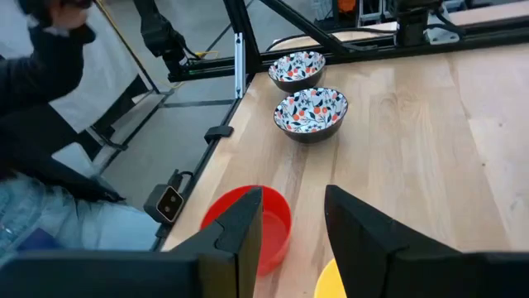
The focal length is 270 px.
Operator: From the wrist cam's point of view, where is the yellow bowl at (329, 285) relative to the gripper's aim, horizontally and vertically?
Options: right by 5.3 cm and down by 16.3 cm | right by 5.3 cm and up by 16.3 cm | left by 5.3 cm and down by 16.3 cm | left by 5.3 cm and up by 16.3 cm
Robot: right by 5.3 cm and down by 16.3 cm
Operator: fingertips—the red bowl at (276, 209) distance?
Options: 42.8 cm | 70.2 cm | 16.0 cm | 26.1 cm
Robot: 26.1 cm
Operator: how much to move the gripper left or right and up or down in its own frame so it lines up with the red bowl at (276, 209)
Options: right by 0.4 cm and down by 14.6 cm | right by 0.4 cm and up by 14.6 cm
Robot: right by 0.4 cm and down by 14.6 cm
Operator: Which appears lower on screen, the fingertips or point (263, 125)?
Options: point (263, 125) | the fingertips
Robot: the fingertips
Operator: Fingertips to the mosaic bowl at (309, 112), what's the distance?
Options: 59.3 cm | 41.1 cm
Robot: 41.1 cm
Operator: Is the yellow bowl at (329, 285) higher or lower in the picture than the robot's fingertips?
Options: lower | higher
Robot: lower
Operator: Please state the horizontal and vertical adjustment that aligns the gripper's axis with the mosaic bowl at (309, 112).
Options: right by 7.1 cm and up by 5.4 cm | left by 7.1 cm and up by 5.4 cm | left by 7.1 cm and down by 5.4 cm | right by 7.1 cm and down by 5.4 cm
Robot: right by 7.1 cm and down by 5.4 cm
